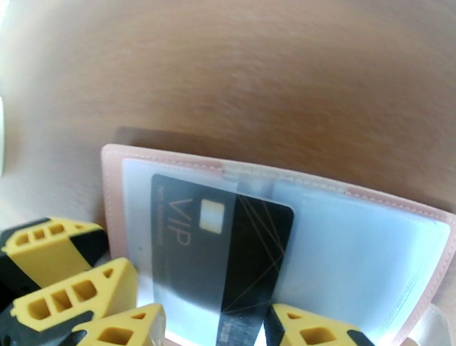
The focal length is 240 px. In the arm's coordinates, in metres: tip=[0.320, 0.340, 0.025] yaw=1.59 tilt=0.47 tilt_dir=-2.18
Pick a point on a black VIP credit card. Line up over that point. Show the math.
Black VIP credit card: at (219, 241)
Where the gripper would land: (233, 302)
Error right in the picture ≈ -0.006 m
Error up in the picture ≈ 0.028 m
Picture right, in the arm's axes = (cos(yaw), sin(yaw)) = (cos(1.59), sin(1.59)) = (-0.019, 1.000)
Picture up, in the arm's axes = (-sin(yaw), cos(yaw)) = (-1.000, -0.019)
Move = error right * picture right + error up * picture up = -0.006 * (-0.019, 1.000) + 0.028 * (-1.000, -0.019) = (-0.028, -0.007) m
Target = tip + move = (0.320, 0.340) + (-0.028, -0.007) = (0.292, 0.333) m
Length of the move = sqrt((-0.028)^2 + (-0.007)^2) = 0.029 m
Already lined up (within 0.02 m)? 0.029 >= 0.02, so no
